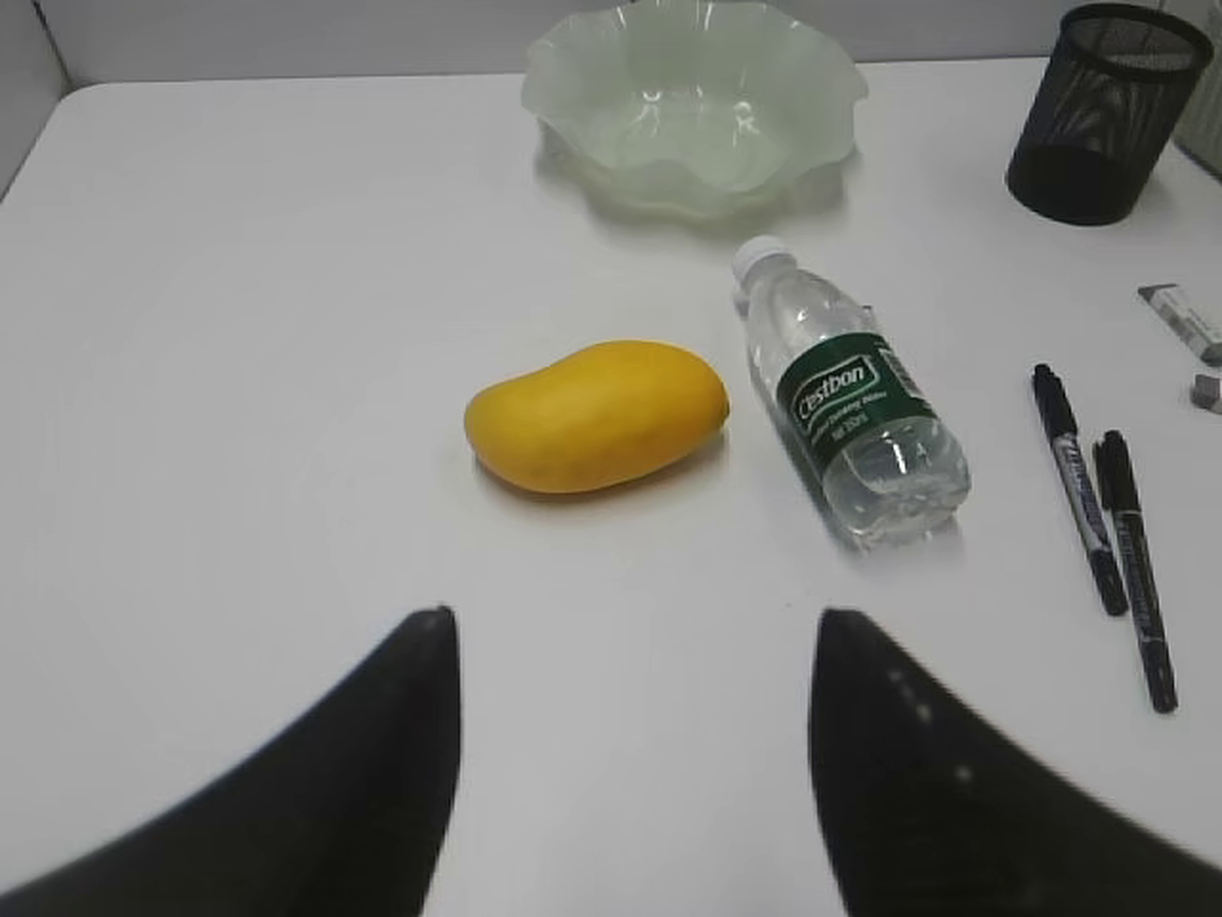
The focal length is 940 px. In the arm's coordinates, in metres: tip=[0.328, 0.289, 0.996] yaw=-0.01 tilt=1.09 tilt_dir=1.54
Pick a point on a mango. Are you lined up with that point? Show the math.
Mango: pixel (596, 413)
Spot straight below the gripper: below the picture
Error right in the picture ≈ -0.003 m
Error up in the picture ≈ 0.217 m
Picture right, in the arm's axes = (cos(yaw), sin(yaw)) = (cos(-0.01), sin(-0.01)) = (1.000, -0.010)
Picture up, in the arm's axes = (-sin(yaw), cos(yaw)) = (0.010, 1.000)
Move = error right * picture right + error up * picture up = -0.003 * (1.000, -0.010) + 0.217 * (0.010, 1.000) = (-0.001, 0.217) m
Goal = tip + move = (0.328, 0.289) + (-0.001, 0.217) = (0.327, 0.506) m
Length of the move = sqrt((-0.001)^2 + 0.217^2) = 0.217 m
Lined up (within 0.02 m)? 0.217 >= 0.02, so no
